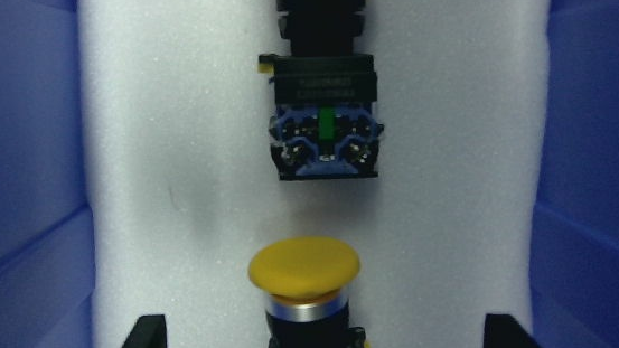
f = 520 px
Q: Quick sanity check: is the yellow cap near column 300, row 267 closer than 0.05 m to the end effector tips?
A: yes
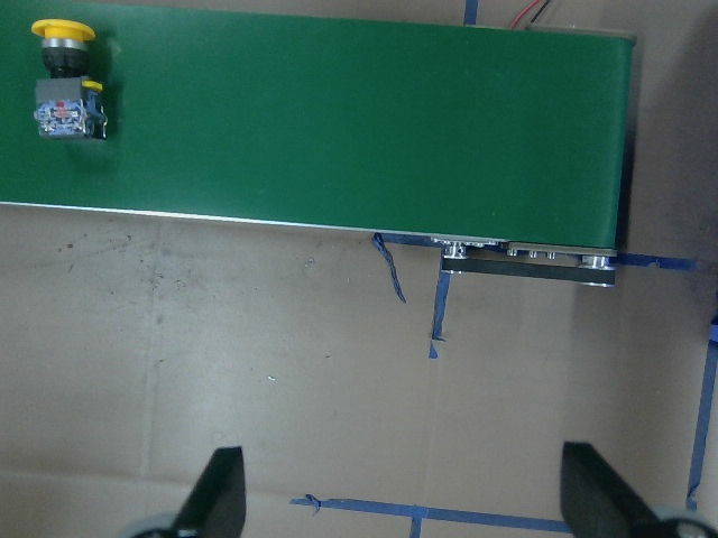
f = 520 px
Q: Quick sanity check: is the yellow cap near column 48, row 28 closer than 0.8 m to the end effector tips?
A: yes
